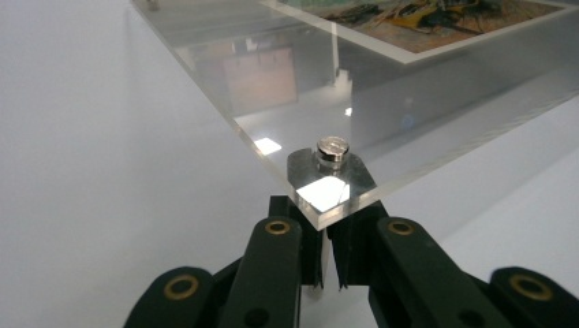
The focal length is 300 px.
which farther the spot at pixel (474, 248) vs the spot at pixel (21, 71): the spot at pixel (21, 71)
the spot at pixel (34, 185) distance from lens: 13 cm
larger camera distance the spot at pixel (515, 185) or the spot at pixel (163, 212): the spot at pixel (515, 185)
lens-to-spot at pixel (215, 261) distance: 12 cm
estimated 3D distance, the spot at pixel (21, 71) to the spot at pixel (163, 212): 13 cm
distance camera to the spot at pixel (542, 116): 21 cm
